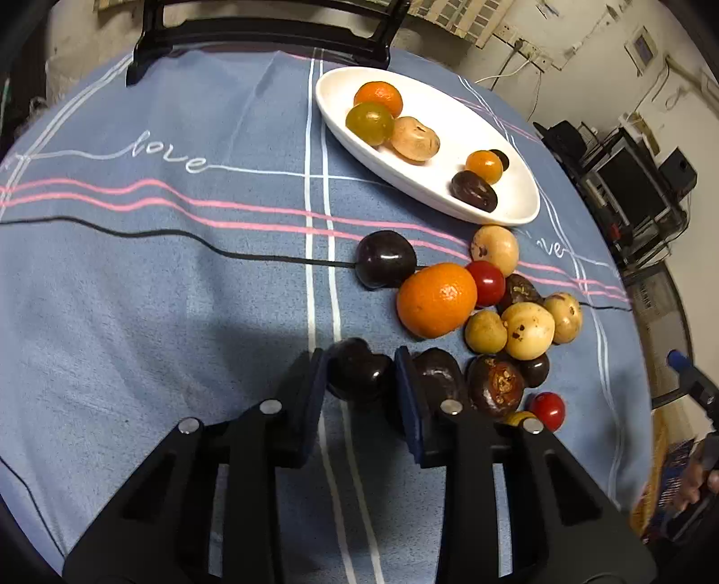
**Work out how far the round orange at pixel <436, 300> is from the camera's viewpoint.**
13 centimeters.

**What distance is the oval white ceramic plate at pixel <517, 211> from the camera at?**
23 centimeters.

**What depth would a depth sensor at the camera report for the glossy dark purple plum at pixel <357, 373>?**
12 centimeters.

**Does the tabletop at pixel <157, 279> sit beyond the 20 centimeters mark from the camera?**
No.

